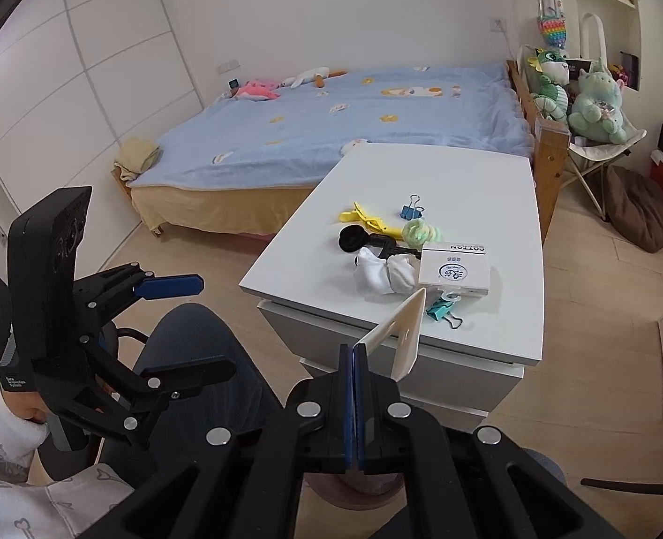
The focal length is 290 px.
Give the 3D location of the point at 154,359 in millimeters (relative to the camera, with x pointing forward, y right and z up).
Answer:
(268, -199, -97)

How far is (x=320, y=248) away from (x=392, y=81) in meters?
1.299

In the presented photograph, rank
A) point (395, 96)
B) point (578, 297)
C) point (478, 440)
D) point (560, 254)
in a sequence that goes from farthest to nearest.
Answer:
point (395, 96), point (560, 254), point (578, 297), point (478, 440)

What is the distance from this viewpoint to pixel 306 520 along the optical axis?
48.8 centimetres

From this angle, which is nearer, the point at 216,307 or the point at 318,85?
the point at 216,307

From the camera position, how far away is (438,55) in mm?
1147

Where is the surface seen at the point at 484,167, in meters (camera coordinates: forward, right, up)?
(0.401, 0.245, 0.169)

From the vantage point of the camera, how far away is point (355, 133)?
759mm

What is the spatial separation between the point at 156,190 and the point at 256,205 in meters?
0.648

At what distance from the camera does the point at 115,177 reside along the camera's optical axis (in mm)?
1274

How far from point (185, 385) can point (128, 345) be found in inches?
50.79

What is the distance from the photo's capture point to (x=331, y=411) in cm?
8.1

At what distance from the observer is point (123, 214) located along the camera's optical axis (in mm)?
1702

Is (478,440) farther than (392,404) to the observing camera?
No

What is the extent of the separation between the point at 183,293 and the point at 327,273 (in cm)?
16.3

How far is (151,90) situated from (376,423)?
2548 millimetres

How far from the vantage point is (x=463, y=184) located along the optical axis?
38.1 cm

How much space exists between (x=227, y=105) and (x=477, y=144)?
1.634 metres

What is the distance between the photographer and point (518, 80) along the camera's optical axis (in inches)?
31.12

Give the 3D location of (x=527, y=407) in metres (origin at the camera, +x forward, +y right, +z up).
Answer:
(0.527, 0.477, -0.337)

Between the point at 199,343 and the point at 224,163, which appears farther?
the point at 224,163

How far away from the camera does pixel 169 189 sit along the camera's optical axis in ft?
3.478

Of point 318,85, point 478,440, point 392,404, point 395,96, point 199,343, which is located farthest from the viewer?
point 318,85
